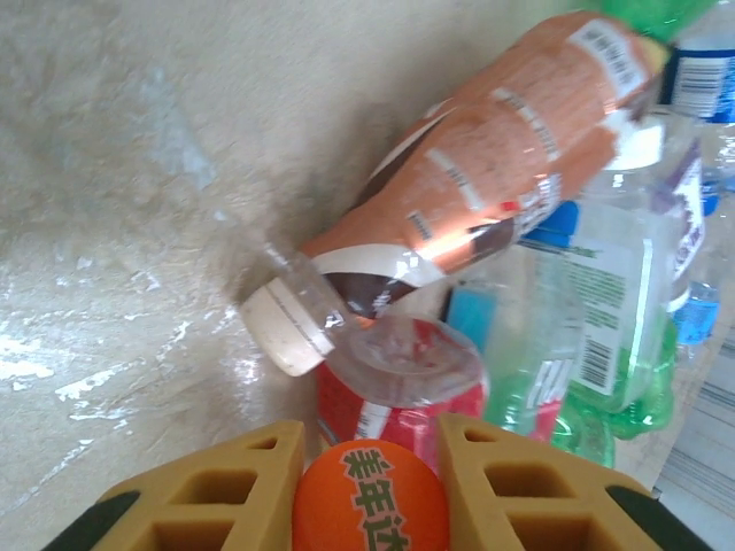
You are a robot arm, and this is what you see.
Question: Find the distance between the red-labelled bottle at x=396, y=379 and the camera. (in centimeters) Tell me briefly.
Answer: The camera is 15.5 centimeters from the red-labelled bottle at x=396, y=379.

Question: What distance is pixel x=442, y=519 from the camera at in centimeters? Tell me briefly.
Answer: It's roughly 7.4 centimeters from the lens.

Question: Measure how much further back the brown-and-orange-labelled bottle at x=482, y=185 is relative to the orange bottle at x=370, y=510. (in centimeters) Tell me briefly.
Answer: The brown-and-orange-labelled bottle at x=482, y=185 is 6.3 centimeters farther back.

